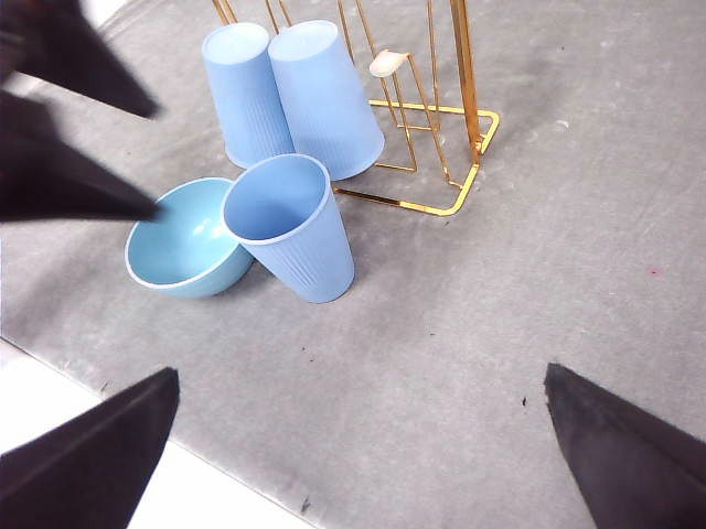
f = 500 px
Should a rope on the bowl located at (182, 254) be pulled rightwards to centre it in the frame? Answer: yes
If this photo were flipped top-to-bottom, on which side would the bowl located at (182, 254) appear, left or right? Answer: left
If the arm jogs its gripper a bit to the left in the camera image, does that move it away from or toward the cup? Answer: toward
